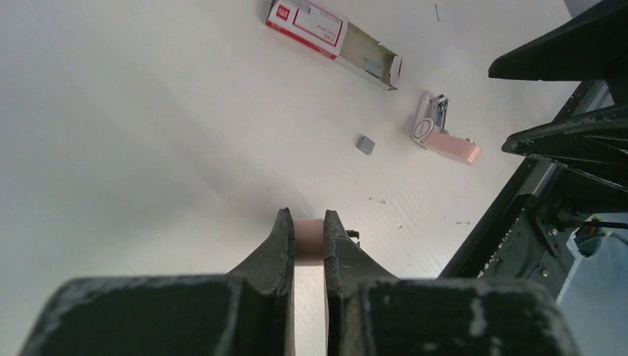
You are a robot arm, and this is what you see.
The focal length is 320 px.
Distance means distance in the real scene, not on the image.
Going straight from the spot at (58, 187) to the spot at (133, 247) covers six centimetres.
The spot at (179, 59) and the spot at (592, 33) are twenty-seven centimetres apart.
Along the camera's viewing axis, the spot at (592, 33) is eighteen centimetres out.
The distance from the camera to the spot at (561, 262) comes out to forty-one centimetres.
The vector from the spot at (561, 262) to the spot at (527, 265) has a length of seven centimetres.
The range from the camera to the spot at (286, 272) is eight centimetres.
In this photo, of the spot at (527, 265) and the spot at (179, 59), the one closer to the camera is the spot at (179, 59).
